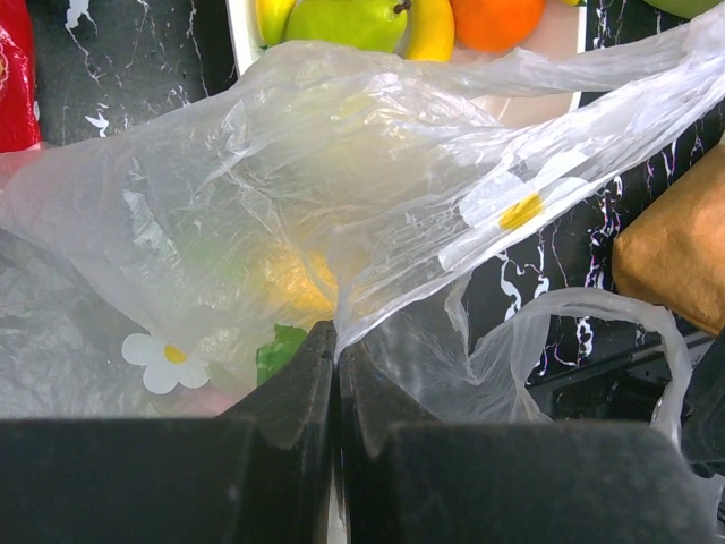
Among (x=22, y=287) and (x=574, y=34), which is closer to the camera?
(x=22, y=287)

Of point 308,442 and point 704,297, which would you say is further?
point 704,297

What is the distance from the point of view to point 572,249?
0.520 m

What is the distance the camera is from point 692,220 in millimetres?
495

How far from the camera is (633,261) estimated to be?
510 mm

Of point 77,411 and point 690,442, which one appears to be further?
point 77,411

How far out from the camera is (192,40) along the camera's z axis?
1.067ft

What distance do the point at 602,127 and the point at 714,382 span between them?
17.0 cm

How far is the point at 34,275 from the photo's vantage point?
0.289m

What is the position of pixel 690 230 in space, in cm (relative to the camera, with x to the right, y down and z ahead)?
(32.2, -4.1, 49.1)

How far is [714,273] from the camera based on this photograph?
474 millimetres

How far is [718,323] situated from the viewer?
0.476m

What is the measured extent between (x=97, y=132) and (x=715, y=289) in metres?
0.540

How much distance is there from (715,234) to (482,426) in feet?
1.873

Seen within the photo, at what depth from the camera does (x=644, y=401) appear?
0.528m

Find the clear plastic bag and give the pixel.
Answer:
(212, 217)

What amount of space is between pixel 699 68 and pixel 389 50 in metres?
0.202

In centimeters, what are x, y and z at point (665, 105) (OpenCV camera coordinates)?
(8.6, -4.7, 14.2)
